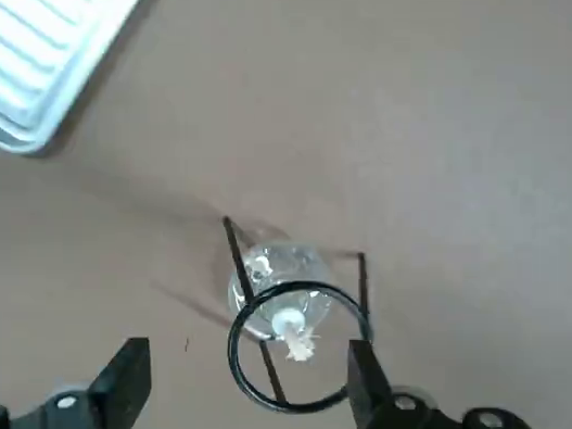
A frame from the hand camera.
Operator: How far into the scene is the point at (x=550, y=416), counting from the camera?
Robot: 40.8 centimeters.
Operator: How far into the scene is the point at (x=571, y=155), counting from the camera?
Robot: 35.4 centimeters.
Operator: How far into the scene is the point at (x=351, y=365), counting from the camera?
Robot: 13.5 centimeters.
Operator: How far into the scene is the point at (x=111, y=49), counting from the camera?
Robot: 30.5 centimeters.
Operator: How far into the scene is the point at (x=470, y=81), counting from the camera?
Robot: 33.4 centimeters.
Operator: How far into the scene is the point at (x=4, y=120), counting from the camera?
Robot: 30.6 centimeters.
